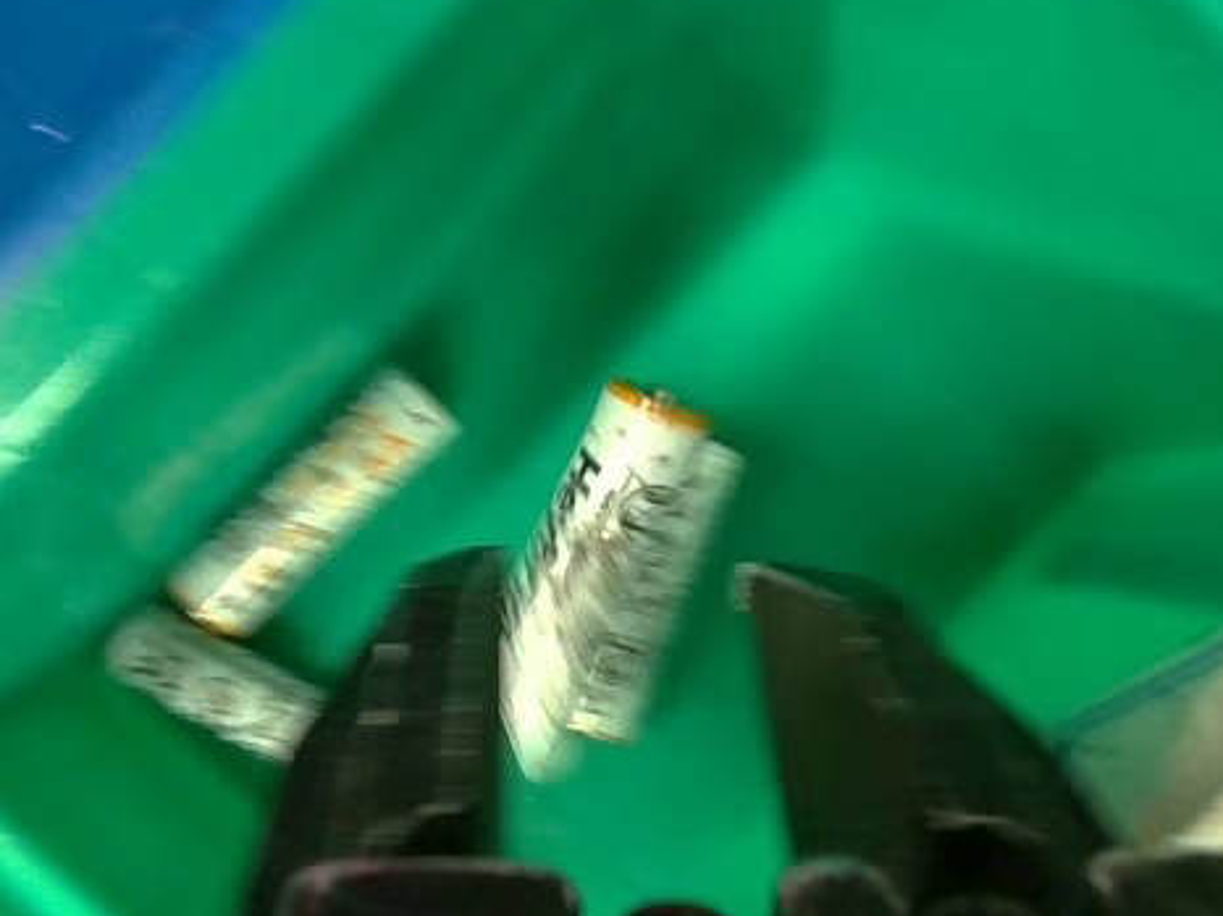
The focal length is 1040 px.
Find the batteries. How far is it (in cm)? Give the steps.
Pixel: (615, 560)
Opposite edges: (522, 555), (678, 618)
Size in pixels = sqrt((678 - 522)^2 + (618 - 555)^2) = 168 px
True size ≈ 2.6 cm
Distance = focal length * true size / size in pixels = 1040 * 2.6 / 168 = 16.1 cm
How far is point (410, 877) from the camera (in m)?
0.064
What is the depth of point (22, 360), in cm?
9.1
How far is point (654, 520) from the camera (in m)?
0.152
